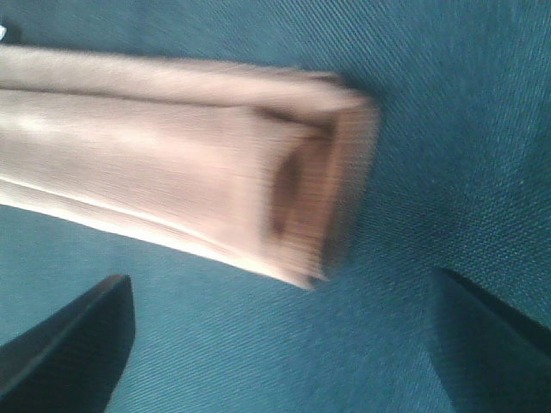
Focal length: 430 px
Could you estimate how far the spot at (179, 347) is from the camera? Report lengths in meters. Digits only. 0.260
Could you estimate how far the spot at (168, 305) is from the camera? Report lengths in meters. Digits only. 0.261
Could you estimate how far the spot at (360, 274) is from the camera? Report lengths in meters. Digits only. 0.210
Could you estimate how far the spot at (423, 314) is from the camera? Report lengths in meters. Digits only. 0.198
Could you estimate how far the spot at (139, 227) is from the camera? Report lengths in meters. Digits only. 0.260
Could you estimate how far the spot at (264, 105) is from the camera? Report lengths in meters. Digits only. 0.220
